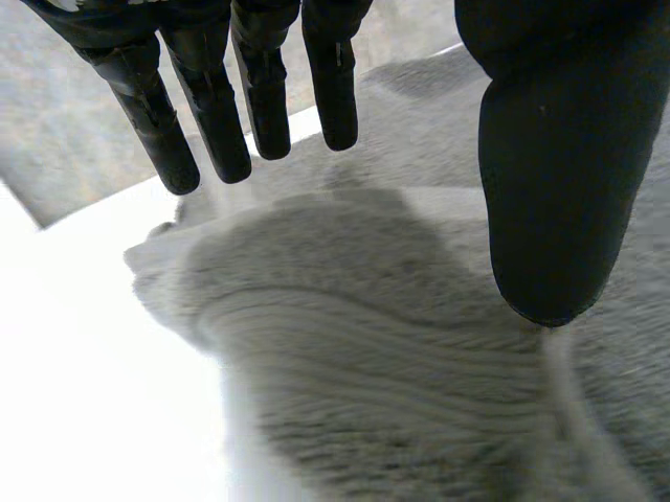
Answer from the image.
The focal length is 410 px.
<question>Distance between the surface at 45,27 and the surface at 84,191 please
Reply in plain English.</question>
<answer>Somewhere around 21.8 centimeters.</answer>
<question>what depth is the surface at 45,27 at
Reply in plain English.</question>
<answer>The surface at 45,27 sits about 52.5 centimeters away.</answer>
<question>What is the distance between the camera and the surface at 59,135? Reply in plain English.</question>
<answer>Roughly 57.8 centimeters from the viewpoint.</answer>
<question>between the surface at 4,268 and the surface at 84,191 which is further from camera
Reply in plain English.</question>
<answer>The surface at 84,191 is deeper.</answer>
